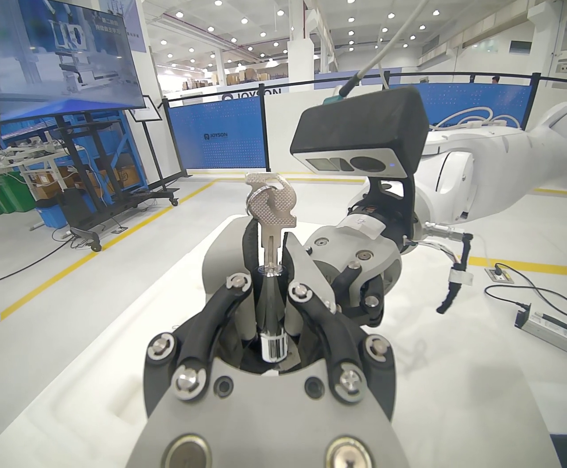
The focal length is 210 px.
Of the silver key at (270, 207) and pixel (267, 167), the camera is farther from pixel (267, 167).
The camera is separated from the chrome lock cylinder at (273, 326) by 0.12 m.
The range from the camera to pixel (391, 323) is 0.33 m.
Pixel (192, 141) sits 3.17 m from the camera.
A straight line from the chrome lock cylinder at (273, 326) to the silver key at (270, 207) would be 0.07 m long.
